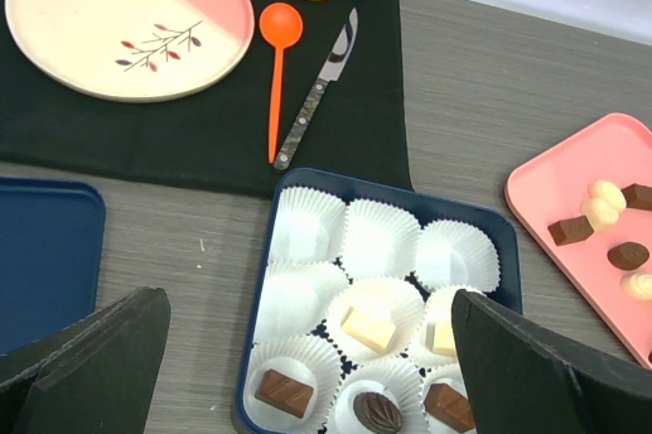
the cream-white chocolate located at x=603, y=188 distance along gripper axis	10in
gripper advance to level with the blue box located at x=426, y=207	7in
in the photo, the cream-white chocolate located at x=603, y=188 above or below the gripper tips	above
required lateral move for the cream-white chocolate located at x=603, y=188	right
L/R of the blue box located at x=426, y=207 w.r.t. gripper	right
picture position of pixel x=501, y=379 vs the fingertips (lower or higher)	lower
